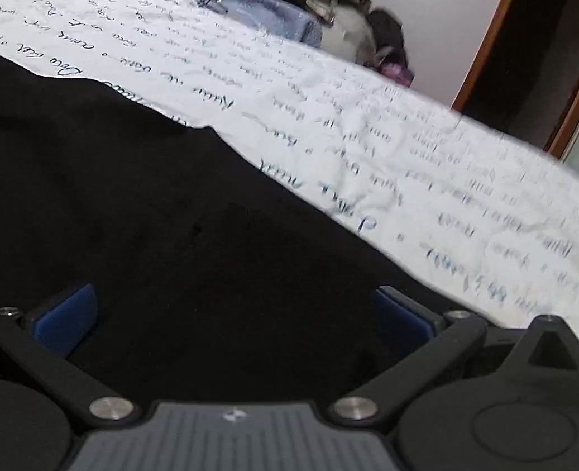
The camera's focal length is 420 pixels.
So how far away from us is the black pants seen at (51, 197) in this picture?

16.0 cm

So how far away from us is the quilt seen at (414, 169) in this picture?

37.4 cm

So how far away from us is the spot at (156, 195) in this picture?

19.0 cm

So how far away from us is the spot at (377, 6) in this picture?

238.6 cm

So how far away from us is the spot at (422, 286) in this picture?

21.2 cm

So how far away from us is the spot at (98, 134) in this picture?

20.4 cm

